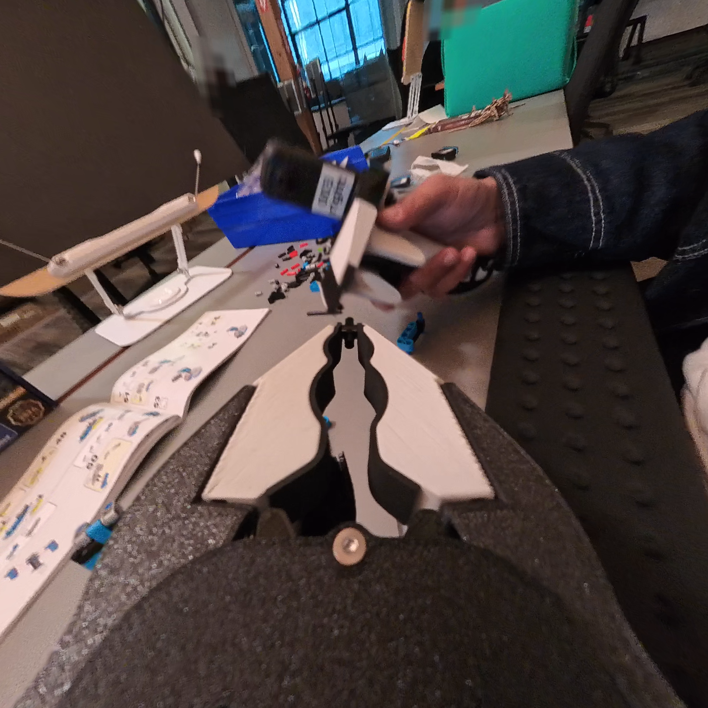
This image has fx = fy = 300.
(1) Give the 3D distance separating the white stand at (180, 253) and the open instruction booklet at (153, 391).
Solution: It's about 33.2 cm.
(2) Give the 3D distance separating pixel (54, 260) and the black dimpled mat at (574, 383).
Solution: It's about 54.1 cm.
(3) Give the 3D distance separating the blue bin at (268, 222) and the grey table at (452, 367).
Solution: It's about 49.6 cm.
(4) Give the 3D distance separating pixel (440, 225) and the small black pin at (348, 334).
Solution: It's about 15.2 cm.
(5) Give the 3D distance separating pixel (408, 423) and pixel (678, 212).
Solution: It's about 31.0 cm.
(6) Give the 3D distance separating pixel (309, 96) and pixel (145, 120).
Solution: It's about 400.9 cm.
